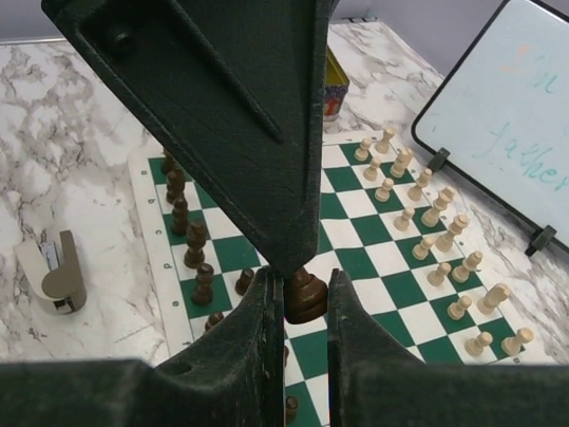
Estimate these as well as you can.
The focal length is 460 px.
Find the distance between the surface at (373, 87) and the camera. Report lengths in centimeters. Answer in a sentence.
The camera is separated from the surface at (373, 87) by 66.1 cm.

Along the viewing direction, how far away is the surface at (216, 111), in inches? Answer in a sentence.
The distance from the camera to the surface at (216, 111) is 4.7 in.

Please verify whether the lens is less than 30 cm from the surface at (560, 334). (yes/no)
no

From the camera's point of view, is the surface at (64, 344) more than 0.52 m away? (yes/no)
no

